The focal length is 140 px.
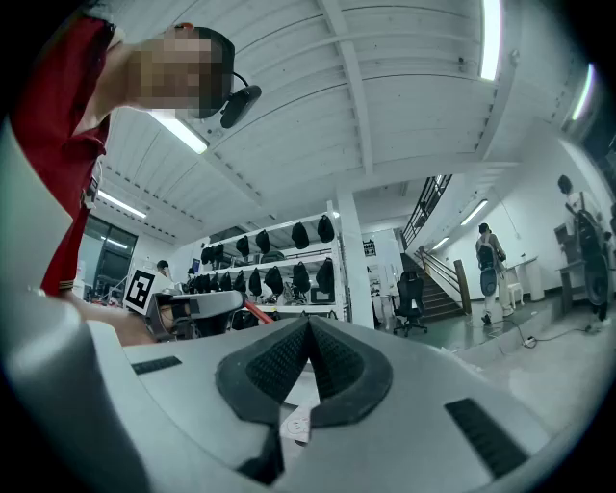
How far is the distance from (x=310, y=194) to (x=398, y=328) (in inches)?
120.40

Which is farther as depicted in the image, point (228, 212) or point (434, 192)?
point (434, 192)

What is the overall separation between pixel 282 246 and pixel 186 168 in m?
2.002

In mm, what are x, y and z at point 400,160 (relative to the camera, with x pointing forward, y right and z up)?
(1823, 1386, 1300)

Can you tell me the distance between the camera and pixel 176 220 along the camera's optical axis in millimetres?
2856

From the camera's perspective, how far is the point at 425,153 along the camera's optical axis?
1629 millimetres

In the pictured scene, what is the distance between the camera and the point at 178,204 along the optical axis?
7.994ft

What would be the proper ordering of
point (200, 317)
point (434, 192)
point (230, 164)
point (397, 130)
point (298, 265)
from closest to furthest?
point (200, 317) < point (298, 265) < point (397, 130) < point (230, 164) < point (434, 192)

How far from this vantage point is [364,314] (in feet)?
4.515

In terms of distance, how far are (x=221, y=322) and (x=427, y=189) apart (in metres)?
5.561

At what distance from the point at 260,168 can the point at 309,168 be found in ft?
2.410

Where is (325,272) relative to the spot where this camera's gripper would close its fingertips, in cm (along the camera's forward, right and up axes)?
(101.2, 13.1, -15.4)

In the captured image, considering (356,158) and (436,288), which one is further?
(436,288)

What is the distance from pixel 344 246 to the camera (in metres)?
1.696

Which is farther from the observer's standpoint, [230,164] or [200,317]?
[230,164]

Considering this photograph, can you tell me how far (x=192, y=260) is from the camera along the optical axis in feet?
12.995

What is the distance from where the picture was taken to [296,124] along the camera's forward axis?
140.3cm

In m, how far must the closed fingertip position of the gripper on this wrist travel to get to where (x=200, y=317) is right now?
0.160

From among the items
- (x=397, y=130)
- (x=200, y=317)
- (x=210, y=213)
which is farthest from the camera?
(x=210, y=213)

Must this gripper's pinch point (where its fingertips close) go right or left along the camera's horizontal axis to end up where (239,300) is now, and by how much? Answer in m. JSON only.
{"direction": "left", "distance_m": 0.096}

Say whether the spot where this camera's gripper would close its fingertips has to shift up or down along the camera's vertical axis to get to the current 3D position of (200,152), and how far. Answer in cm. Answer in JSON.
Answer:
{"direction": "up", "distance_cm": 107.8}

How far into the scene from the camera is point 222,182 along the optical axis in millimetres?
2122

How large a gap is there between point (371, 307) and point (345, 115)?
2.141 m

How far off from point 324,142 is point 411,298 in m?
2.834

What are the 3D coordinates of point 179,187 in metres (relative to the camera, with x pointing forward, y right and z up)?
(2.016, -2.371, 1.059)

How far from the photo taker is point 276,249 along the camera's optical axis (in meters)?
2.122

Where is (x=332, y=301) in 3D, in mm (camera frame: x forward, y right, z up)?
(1291, 210, -524)
